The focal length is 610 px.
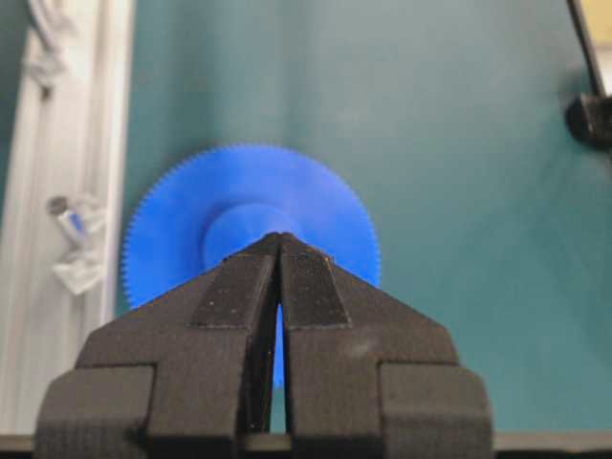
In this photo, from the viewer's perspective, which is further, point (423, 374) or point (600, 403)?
point (600, 403)

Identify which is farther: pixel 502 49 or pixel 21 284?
pixel 502 49

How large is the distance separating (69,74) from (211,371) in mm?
337

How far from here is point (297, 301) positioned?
10.9 centimetres

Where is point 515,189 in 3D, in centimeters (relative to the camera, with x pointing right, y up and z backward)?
(14.7, 2.4, -40.5)

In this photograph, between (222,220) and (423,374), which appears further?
(222,220)

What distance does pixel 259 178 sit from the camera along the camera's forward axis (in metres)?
0.378

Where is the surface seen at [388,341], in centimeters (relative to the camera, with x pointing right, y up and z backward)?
(1.4, -1.7, -9.1)

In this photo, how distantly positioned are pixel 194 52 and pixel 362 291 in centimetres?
34.9

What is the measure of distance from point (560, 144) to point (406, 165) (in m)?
0.116

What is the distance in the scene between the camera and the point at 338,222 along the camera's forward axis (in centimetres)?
37.3

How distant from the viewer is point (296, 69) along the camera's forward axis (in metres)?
0.428

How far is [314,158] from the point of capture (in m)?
0.397

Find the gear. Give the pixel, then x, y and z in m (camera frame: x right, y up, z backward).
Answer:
[171, 239], at (-0.072, -0.008, -0.355)

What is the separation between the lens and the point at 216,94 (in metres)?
0.411

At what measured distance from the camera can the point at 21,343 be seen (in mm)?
317

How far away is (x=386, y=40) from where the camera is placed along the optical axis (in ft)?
1.476

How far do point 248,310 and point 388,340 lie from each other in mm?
27
